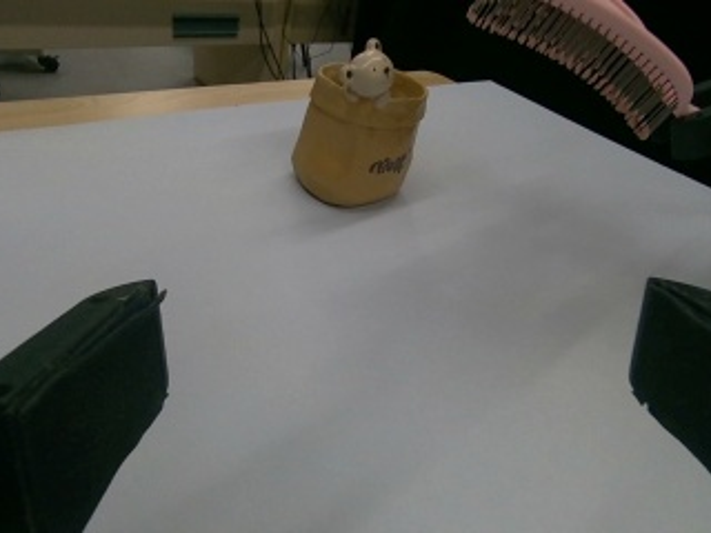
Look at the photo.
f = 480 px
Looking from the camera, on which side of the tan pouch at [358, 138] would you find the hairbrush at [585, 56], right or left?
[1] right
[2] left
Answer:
[1] right
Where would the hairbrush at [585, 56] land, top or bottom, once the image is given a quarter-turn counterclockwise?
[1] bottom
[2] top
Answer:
[2] top
